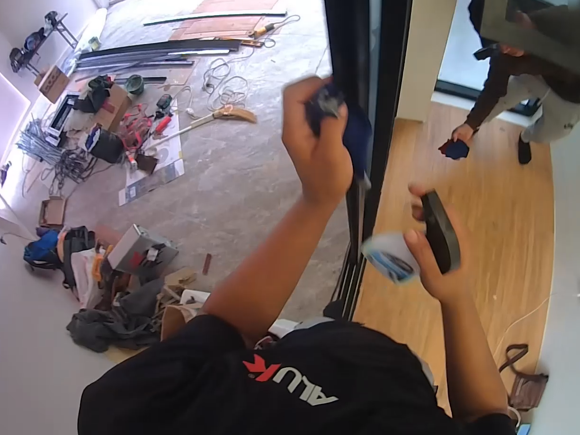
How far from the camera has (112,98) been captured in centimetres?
215.0

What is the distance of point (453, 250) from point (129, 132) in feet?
8.40

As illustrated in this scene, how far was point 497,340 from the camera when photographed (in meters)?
1.14

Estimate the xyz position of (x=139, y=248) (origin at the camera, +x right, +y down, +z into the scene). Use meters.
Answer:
(-0.871, 0.193, 1.524)

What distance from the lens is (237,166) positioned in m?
1.95

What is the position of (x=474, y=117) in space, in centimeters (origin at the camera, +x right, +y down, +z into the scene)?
(86.5, -46.2, 111.4)

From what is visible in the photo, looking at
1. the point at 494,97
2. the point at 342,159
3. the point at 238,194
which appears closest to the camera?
the point at 342,159

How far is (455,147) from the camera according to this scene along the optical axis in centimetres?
119.5

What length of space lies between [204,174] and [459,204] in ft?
5.43

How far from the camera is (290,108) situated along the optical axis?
0.26 metres

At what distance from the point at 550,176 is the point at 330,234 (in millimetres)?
1505

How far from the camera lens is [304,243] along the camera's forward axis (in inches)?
13.48

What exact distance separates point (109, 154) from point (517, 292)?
3.10m

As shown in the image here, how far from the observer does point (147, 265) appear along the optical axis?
1.65 m

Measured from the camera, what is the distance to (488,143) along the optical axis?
1448 mm

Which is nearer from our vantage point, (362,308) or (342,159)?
(342,159)

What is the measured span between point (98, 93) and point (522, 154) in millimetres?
3326

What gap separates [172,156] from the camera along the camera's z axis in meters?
2.09

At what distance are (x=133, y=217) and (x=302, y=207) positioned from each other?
2041 millimetres

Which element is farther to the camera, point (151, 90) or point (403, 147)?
point (151, 90)

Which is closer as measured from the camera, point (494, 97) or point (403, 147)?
point (494, 97)

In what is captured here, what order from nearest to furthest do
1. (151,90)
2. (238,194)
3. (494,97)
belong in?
(494,97)
(238,194)
(151,90)

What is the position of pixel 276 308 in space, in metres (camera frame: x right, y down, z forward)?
(-0.020, 0.123, 0.381)
